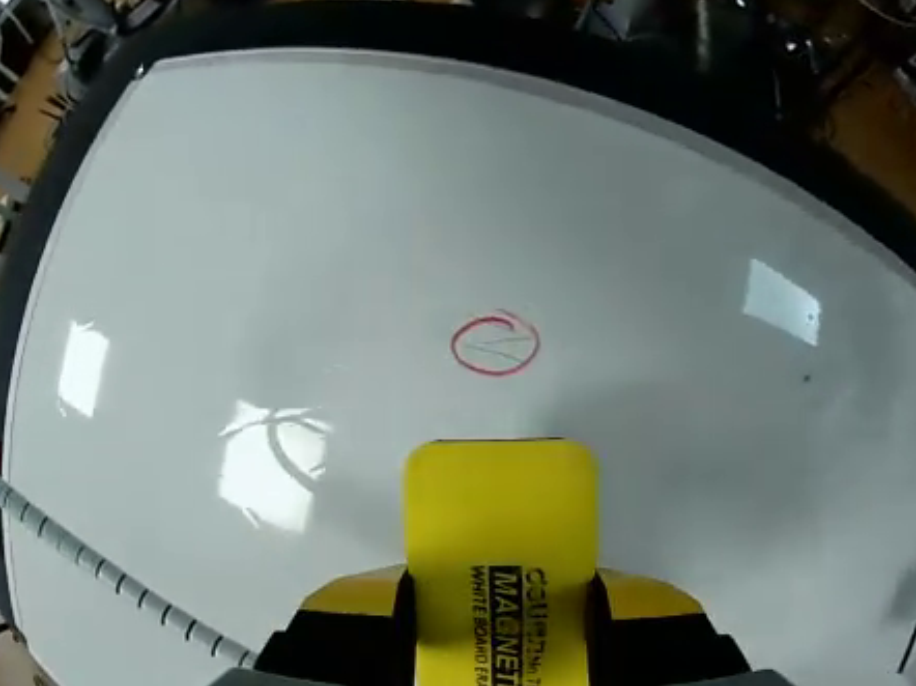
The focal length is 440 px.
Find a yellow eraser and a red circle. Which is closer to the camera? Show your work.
Yellow eraser: pixel (498, 581), depth ~ 9.5 cm
Red circle: pixel (498, 347), depth ~ 19.7 cm
Depths: 9.5 < 19.7
Answer: yellow eraser
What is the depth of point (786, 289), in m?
0.203
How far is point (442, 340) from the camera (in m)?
0.197
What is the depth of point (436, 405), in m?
0.195
